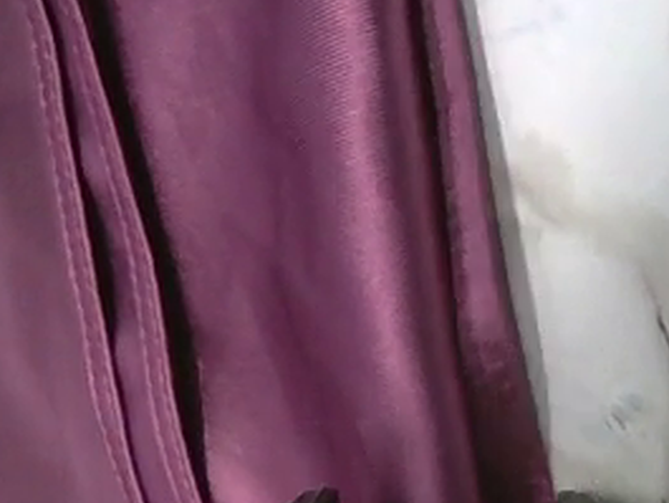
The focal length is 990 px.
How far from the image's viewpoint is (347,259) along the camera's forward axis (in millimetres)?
148

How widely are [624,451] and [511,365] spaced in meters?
0.021

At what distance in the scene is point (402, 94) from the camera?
14.2cm

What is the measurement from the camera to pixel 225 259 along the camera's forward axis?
0.174 meters

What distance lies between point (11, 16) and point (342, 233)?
8.5cm

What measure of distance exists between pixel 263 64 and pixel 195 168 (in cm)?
2.6

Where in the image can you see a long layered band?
(299, 155)

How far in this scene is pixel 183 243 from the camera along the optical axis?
0.590 ft

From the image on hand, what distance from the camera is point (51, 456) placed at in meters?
0.213

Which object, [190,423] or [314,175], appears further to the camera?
[190,423]

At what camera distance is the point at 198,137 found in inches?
6.80

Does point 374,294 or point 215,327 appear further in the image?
point 215,327

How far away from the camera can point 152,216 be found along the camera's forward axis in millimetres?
183

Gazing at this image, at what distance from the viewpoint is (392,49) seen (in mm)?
141

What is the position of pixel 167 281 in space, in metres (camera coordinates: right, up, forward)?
(-0.029, -0.006, 0.184)

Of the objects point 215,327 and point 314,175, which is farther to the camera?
point 215,327

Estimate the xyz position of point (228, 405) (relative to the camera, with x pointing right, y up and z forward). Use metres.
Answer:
(-0.019, -0.028, 0.180)
